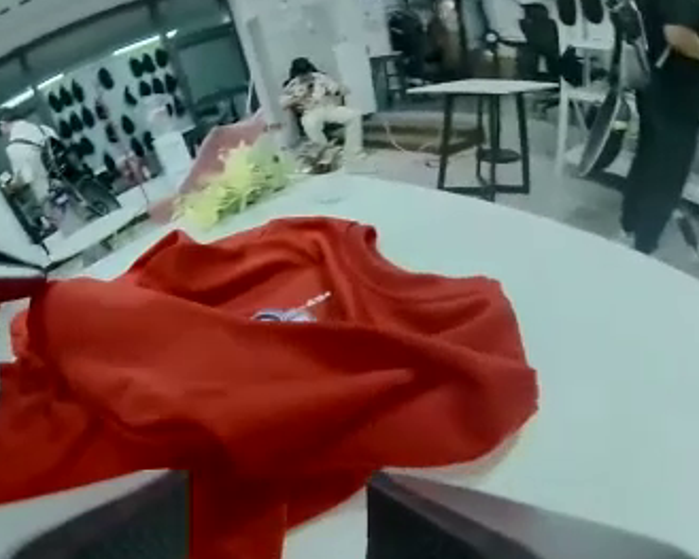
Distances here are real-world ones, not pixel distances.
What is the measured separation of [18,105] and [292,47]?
3358 millimetres

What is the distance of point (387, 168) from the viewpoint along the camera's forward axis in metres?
3.110

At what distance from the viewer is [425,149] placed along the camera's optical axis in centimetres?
334.4

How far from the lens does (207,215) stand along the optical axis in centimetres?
47.2

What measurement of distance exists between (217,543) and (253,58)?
15.670 feet

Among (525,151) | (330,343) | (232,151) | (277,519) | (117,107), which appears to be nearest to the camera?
(277,519)

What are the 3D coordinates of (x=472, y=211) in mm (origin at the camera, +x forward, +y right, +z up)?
(389, 148, 81)

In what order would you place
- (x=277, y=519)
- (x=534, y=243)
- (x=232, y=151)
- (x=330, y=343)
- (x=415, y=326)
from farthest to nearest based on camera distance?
1. (x=232, y=151)
2. (x=534, y=243)
3. (x=415, y=326)
4. (x=330, y=343)
5. (x=277, y=519)

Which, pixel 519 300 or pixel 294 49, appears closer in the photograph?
pixel 519 300

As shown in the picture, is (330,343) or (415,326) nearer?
(330,343)

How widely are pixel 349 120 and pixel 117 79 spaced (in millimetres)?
2832

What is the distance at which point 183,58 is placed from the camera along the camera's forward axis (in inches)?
133.25

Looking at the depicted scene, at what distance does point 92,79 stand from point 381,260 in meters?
4.562

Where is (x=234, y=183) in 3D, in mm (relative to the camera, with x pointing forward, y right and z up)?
(480, -175, 155)

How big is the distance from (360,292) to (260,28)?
4.312 meters

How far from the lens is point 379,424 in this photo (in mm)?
162

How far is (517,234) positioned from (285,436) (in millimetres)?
305

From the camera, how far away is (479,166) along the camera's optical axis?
2590 mm

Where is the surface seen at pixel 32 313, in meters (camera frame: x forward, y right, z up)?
(0.192, -0.271, -0.023)

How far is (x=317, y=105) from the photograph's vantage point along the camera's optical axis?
11.330 ft

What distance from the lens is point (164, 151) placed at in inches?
123.98

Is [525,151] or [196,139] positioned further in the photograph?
[196,139]

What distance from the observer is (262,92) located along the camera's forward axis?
396.8 cm
